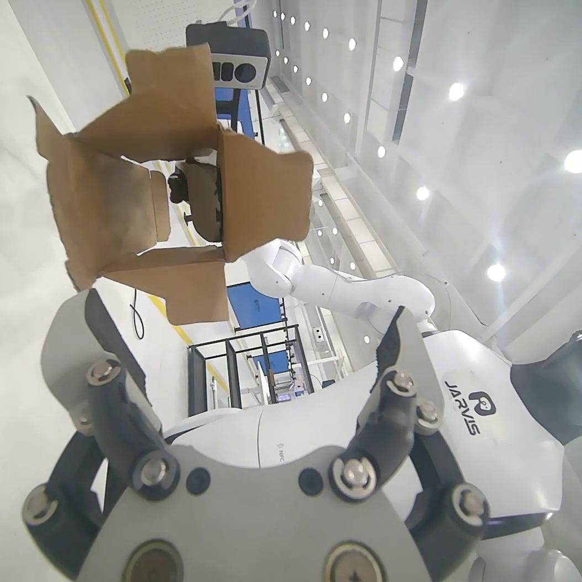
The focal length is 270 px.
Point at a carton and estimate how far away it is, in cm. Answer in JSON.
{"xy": [111, 206], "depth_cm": 15.7}
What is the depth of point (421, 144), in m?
4.268
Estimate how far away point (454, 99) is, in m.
3.511
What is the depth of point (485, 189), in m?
3.559
